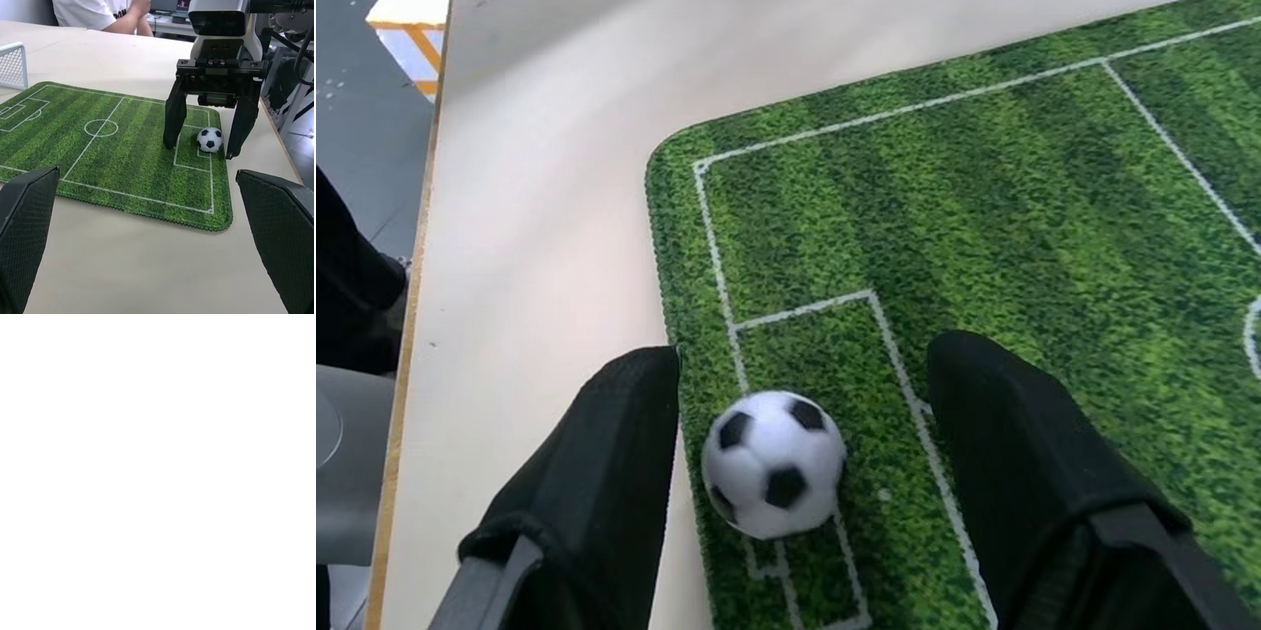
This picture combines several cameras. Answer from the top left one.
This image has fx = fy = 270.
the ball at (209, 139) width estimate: 2.3 centimeters
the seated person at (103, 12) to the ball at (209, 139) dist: 109.8 centimeters
